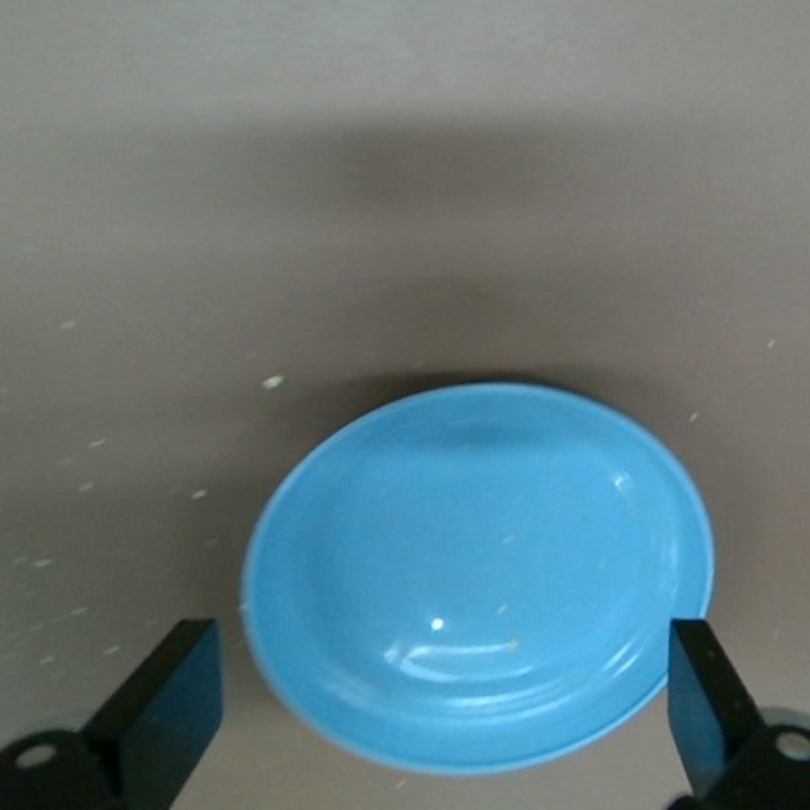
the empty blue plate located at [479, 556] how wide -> 20.2 centimetres
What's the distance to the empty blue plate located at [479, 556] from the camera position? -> 34.1 centimetres
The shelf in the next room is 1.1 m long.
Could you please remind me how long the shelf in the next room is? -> The shelf in the next room is 1.1 m long.
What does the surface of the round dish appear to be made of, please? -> It appears to be made of smooth, glossy plastic or a similar glazed material.
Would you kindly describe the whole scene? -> A shiny blue plate with nothing served on it rests on a plain grey-brown surface dotted with small pale flecks. The dark jaws of a gripper reach in from the lower left and lower right corners, and soft shadows fall across the surface above the plate.
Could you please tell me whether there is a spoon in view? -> No, there is no spoon in view.
